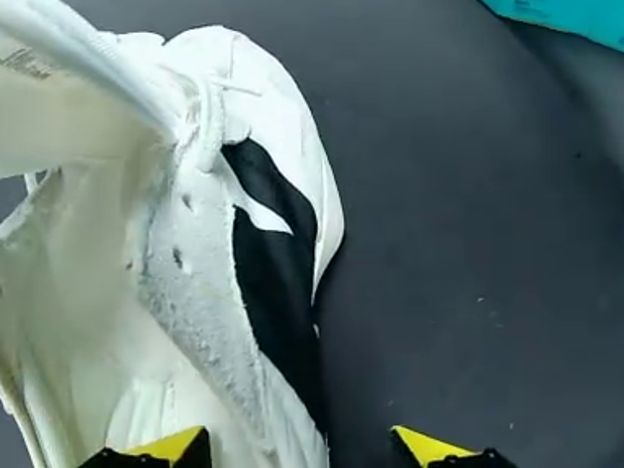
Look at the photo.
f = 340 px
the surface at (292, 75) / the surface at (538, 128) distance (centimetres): 17.3
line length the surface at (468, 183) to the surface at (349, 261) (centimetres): 8.4
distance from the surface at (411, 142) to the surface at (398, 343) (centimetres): 11.3
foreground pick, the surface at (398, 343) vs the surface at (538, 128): surface at (398, 343)
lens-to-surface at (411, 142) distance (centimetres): 19.0
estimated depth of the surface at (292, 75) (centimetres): 21.4
